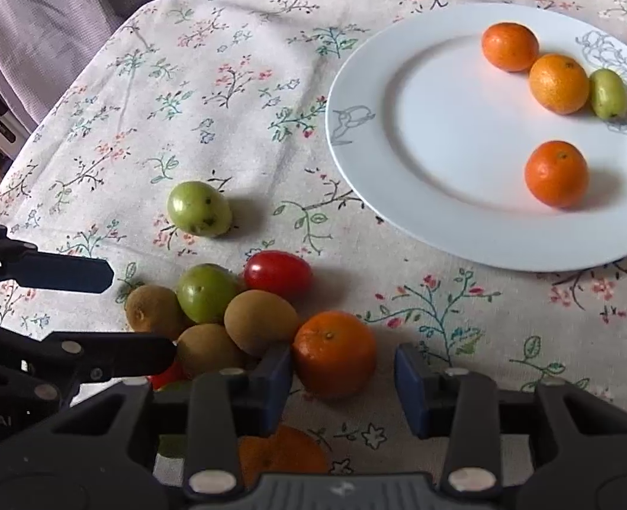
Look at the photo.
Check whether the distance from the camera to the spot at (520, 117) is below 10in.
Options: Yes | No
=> Yes
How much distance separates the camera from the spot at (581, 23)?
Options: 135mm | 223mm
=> 223mm
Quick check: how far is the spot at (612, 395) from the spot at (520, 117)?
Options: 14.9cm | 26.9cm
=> 14.9cm
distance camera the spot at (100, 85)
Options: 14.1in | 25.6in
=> 14.1in
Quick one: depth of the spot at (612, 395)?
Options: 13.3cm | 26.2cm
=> 13.3cm
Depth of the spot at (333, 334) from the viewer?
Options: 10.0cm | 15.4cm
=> 15.4cm
